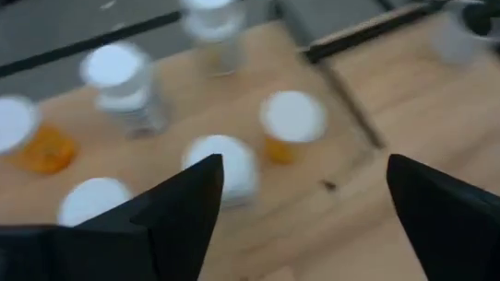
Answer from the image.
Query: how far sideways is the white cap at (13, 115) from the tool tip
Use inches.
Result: 8.0 in to the left
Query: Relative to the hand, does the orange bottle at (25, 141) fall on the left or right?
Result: Left
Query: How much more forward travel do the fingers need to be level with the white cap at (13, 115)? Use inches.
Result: 4.1 in
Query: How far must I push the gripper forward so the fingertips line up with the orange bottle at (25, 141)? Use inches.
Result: 3.7 in
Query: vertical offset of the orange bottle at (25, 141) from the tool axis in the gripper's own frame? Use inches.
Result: 1.3 in down
